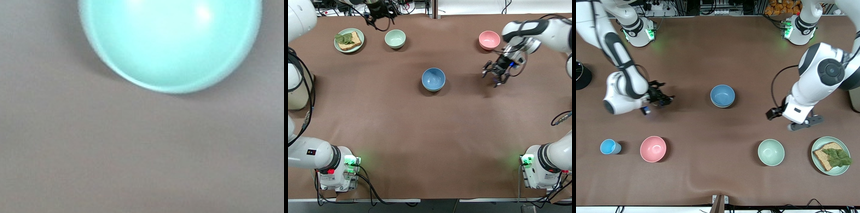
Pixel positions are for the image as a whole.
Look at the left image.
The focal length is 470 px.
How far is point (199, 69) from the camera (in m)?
0.39
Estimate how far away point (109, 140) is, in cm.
42.7
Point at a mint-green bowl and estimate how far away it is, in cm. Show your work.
Position in the image: (170, 0)
Edges: (77, 1), (261, 1)
Apparent size = 261 - 77 = 184 px
Real size ≈ 14.3 cm
Depth = focal length * real size / apparent size = 470 * 14.3 / 184 = 36.5 cm
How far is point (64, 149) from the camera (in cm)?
42.5
